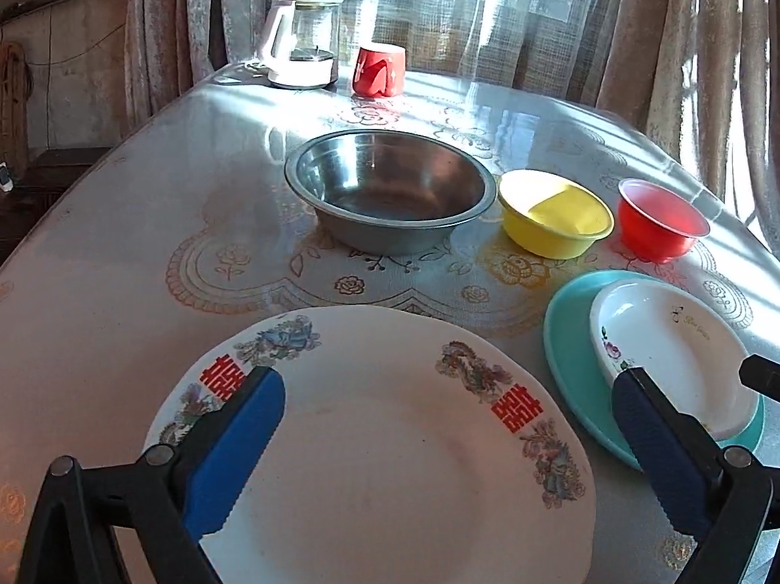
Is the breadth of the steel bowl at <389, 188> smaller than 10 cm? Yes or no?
no
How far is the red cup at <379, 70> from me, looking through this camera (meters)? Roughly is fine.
0.60 m
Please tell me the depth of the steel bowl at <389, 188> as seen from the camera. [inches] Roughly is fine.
15 in
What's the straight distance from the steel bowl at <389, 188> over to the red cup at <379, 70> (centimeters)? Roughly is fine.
33 cm
